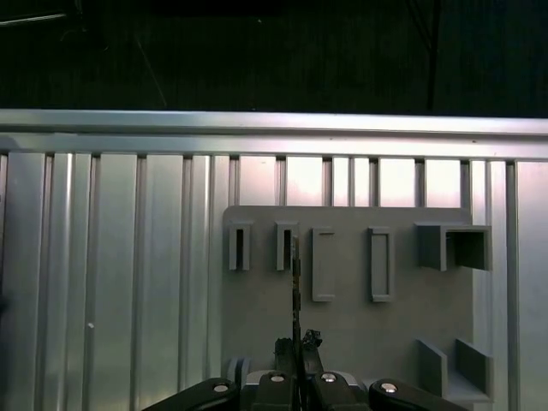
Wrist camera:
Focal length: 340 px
Roughly how far is the spot at (x=231, y=139) from the grey tray at (x=351, y=325) in the actual scene (cm)? Round it.
Answer: Estimated: 18 cm.
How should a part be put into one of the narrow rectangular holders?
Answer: Line it up with the opening and lower it in gently, without forcing it against the raised walls.
i need the depth for the grey tray at (x=351, y=325)
(in cm) Round it.
Answer: 28 cm from the camera.
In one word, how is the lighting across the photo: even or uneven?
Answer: Uneven.
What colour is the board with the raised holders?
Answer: Grey.
